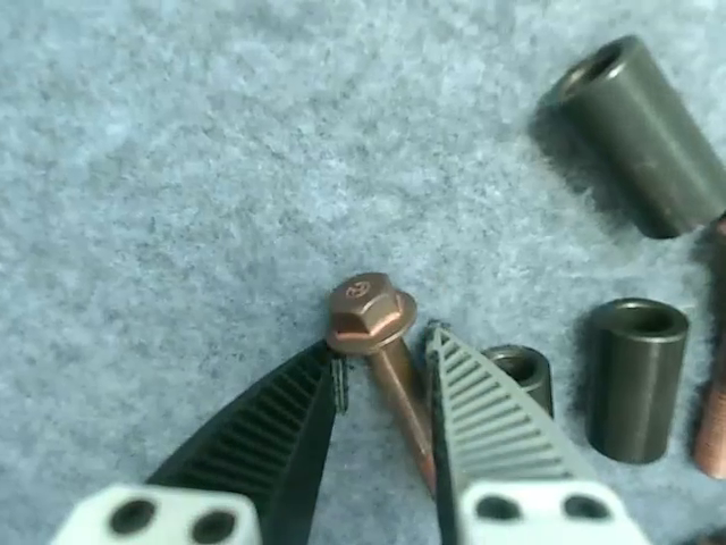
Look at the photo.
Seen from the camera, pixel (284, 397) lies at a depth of 4.1 inches.
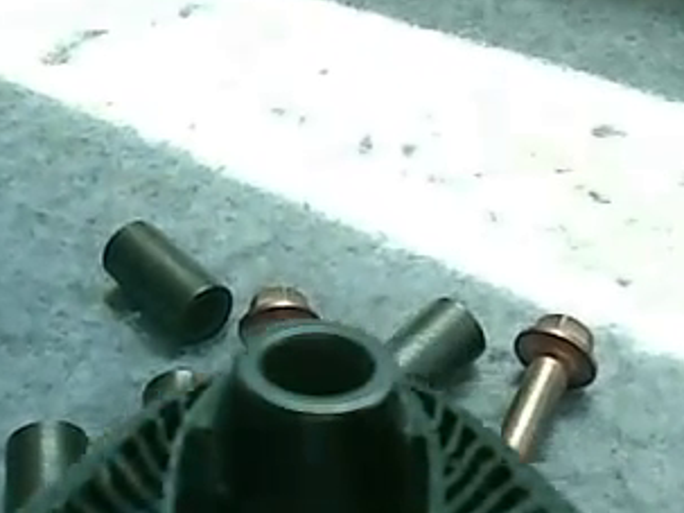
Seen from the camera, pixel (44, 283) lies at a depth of 11.0 inches.
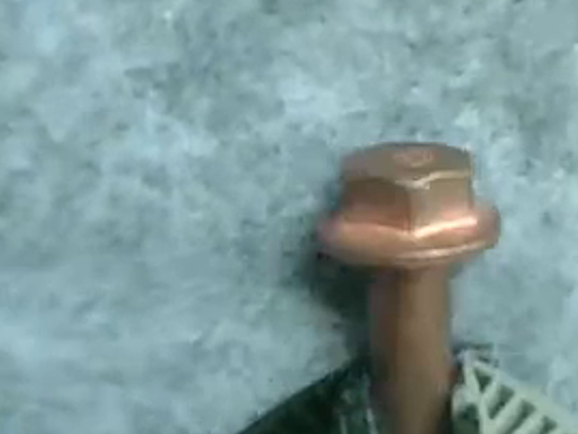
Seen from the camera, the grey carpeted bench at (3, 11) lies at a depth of 4.1 inches.
